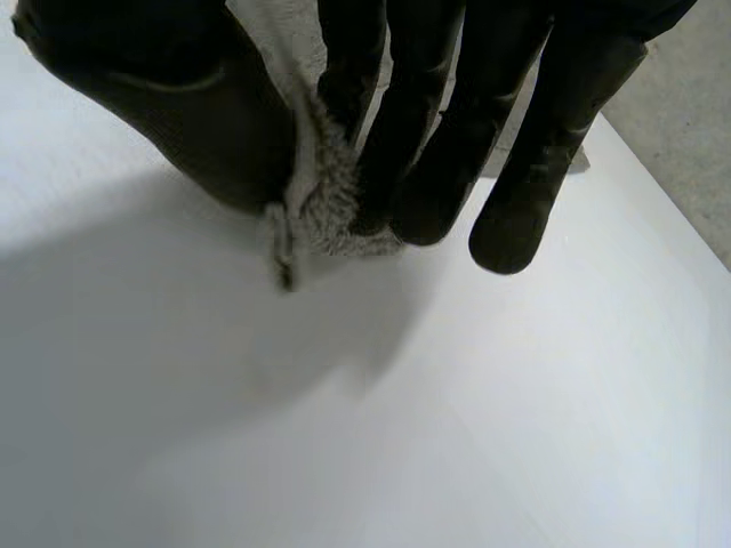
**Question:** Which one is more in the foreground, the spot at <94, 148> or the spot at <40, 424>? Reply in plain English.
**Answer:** In this photo, of the spot at <94, 148> and the spot at <40, 424>, the one closer to the camera is the spot at <40, 424>.

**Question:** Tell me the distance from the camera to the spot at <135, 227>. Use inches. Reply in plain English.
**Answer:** The range from the camera to the spot at <135, 227> is 5.1 in.

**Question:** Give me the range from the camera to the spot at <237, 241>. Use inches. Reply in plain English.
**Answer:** The camera sees the spot at <237, 241> at a depth of 5.8 in.

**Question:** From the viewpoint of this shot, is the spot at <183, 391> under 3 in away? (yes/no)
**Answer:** no

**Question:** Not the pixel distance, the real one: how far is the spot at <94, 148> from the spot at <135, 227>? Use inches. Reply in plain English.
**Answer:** The Euclidean distance from the spot at <94, 148> to the spot at <135, 227> measures 1.1 in.

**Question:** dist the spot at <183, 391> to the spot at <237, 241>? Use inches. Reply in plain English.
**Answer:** The spot at <183, 391> and the spot at <237, 241> are 2.0 in apart.

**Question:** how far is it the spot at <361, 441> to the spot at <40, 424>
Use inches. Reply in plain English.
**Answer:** The real-world distance between the spot at <361, 441> and the spot at <40, 424> is approximately 3.3 in.

